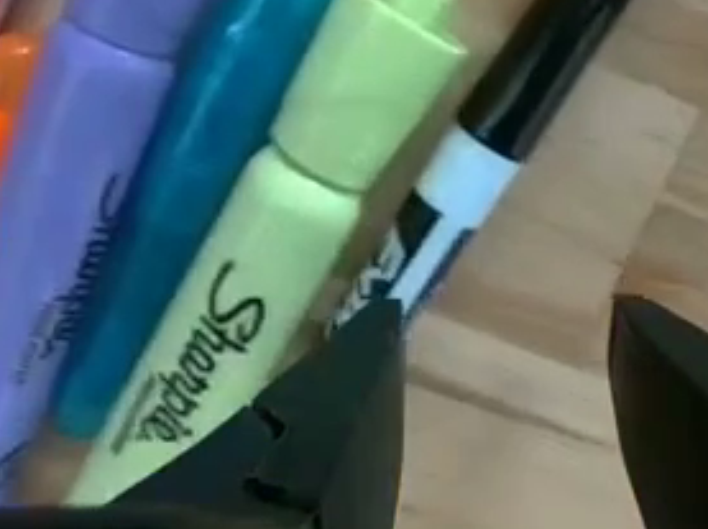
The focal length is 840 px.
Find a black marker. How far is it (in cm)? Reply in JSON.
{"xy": [520, 93], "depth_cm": 10.9}
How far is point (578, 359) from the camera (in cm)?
12.6
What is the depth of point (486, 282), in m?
0.124
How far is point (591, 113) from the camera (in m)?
0.116
